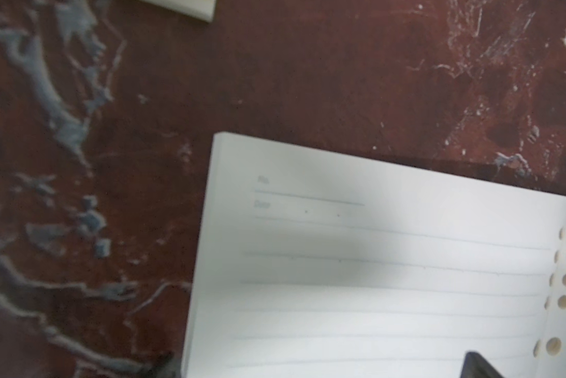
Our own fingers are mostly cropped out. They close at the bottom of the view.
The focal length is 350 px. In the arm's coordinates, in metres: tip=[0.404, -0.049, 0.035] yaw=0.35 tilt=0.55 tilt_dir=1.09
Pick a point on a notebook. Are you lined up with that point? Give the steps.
Notebook: pixel (362, 291)
Where the gripper would land: (299, 335)
Error right in the picture ~ 0.023 m
Error up in the picture ~ 0.010 m
Picture right, in the arm's axes = (cos(yaw), sin(yaw)) = (cos(0.35), sin(0.35)) = (0.939, 0.343)
Picture up, in the arm's axes = (-sin(yaw), cos(yaw)) = (-0.343, 0.939)
Move = error right * picture right + error up * picture up = 0.023 * (0.939, 0.343) + 0.010 * (-0.343, 0.939) = (0.018, 0.017) m
New position = tip + move = (0.404, -0.049) + (0.018, 0.017) = (0.422, -0.032) m
Length of the move = sqrt(0.018**2 + 0.017**2) = 0.025 m
Lined up (within 0.02 m)? 0.025 >= 0.02, so no
